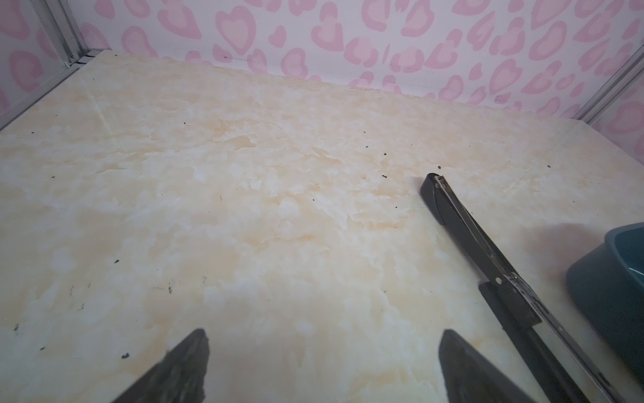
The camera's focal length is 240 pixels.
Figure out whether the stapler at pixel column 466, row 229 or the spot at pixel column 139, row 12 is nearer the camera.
The stapler at pixel column 466, row 229
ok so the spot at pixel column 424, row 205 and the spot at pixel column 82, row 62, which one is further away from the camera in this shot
The spot at pixel column 82, row 62
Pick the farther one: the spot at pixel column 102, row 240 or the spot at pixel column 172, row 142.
The spot at pixel column 172, row 142
